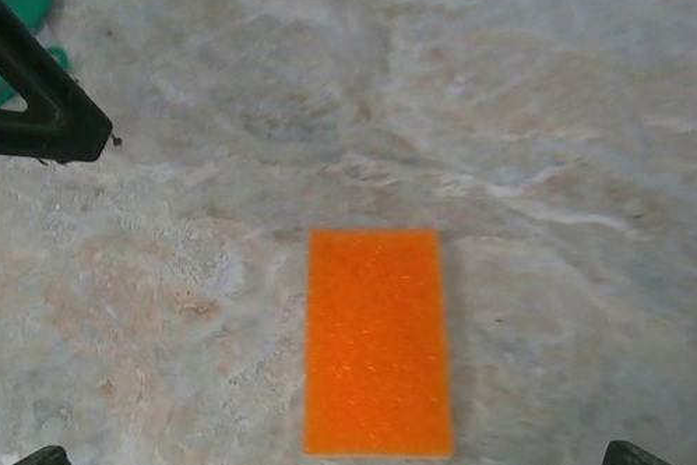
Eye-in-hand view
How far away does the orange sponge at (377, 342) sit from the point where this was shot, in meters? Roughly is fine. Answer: It's 0.26 meters away.
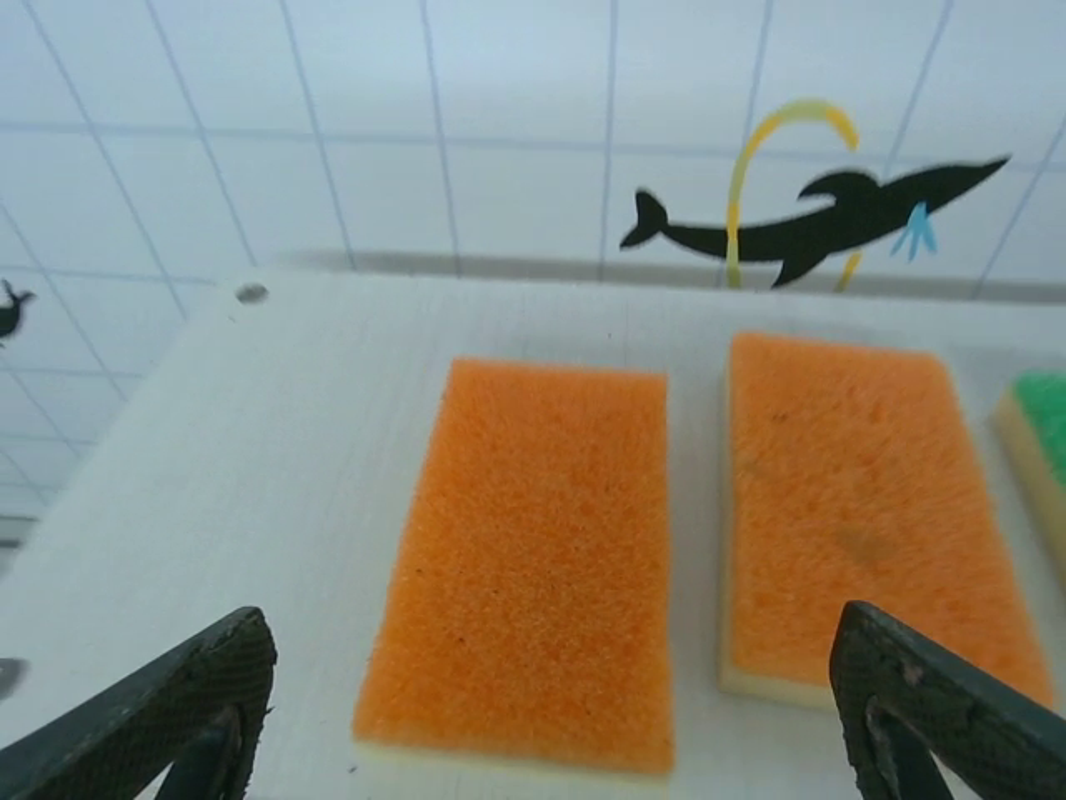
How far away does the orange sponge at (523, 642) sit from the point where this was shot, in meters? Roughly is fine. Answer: It's 0.15 meters away.
